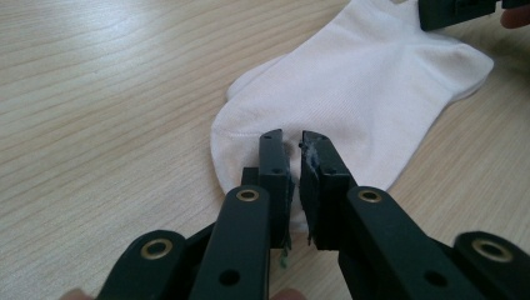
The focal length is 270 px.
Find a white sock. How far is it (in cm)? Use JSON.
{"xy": [361, 88], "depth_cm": 13.1}
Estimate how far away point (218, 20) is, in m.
0.160
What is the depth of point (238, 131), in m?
0.104
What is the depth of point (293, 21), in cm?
17.4
